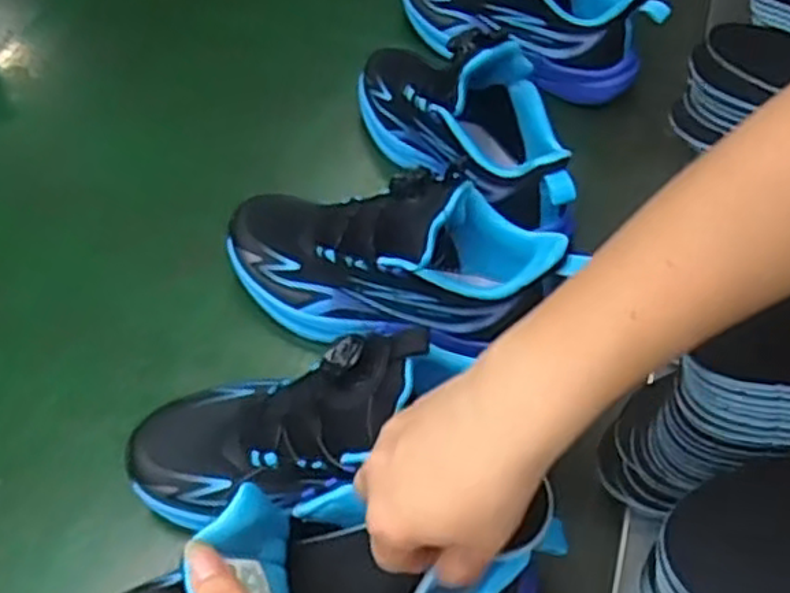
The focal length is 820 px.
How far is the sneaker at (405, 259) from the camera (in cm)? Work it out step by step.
Opposite edges: (229, 259), (587, 259)
Physical span parallel to the image plane: about 23.3 cm
Span in the image = 587 - 229 = 358 px
Distance = focal length * physical span / span in the image = 820 * 23.3 / 358 = 53.4 cm
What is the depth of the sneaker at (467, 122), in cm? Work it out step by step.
Opposite edges: (357, 87), (576, 193)
Physical span parallel to the image plane: about 18.3 cm
Span in the image = sqrt((576 - 357)^2 + (193 - 87)^2) = 243 px
Distance = focal length * physical span / span in the image = 820 * 18.3 / 243 = 61.8 cm
